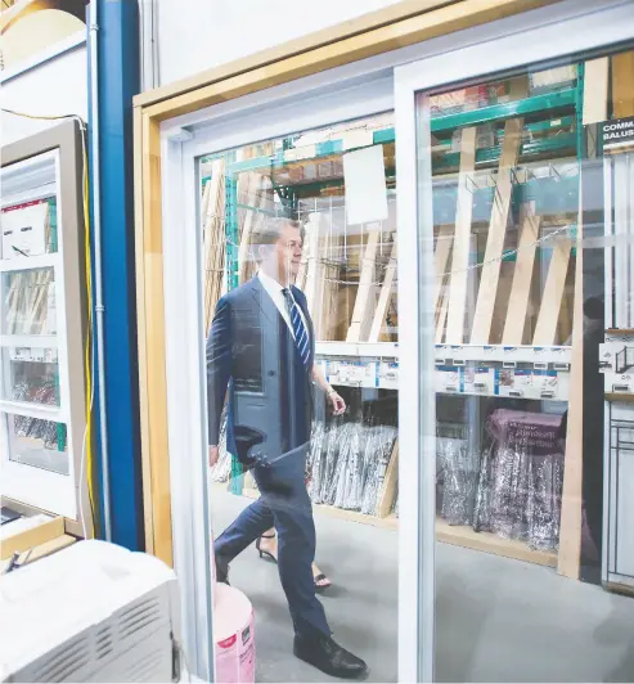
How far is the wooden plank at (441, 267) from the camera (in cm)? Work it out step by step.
Edges: (446, 225), (434, 310)
Real size ≈ 35.9 cm
Size in the image = sqrt((446 - 434)^2 + (310 - 225)^2) = 86 px
Focal length ≈ 480 px
Depth = focal length * real size / size in the image = 480 * 35.9 / 86 = 200.4 cm
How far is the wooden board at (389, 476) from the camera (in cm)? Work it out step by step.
Edges: (397, 439), (378, 517)
Real size ≈ 40.0 cm
Size in the image = sqrt((397 - 378)^2 + (517 - 439)^2) = 80 px
Depth = focal length * real size / size in the image = 480 * 40.0 / 80 = 240.0 cm
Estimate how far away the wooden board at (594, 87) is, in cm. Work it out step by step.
Edges: (596, 58), (594, 124)
Real size ≈ 20.8 cm
Size in the image = sqrt((596 - 594)^2 + (124 - 58)^2) = 66 px
Depth = focal length * real size / size in the image = 480 * 20.8 / 66 = 151.3 cm
